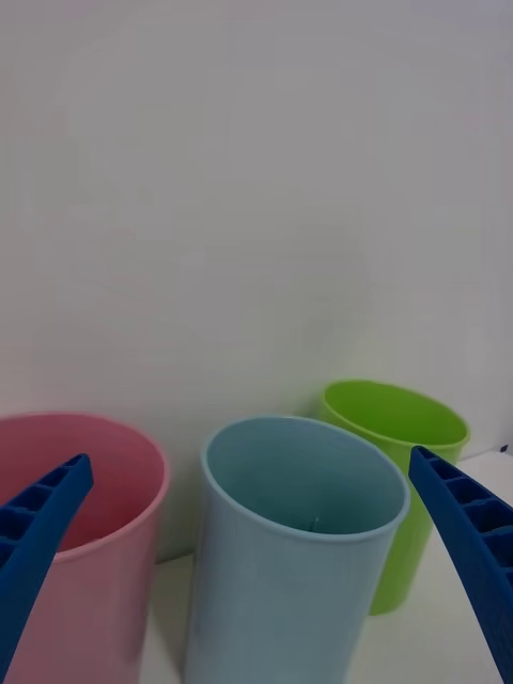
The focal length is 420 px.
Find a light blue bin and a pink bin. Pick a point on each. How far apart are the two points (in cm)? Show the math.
Light blue bin: pixel (289, 578), depth: about 27.3 cm
Pink bin: pixel (96, 556), depth: about 23.3 cm
Offset across the image: about 11.6 cm
Depth offset = 27.3 - 23.3 = 4.0 cm
Distance = sqrt(offset across the image^2 + depth offset^2) = sqrt(11.6^2 + 4.0^2) = 12.3 cm
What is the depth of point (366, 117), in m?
0.437
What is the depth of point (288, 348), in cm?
47.7
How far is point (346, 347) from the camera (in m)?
0.524
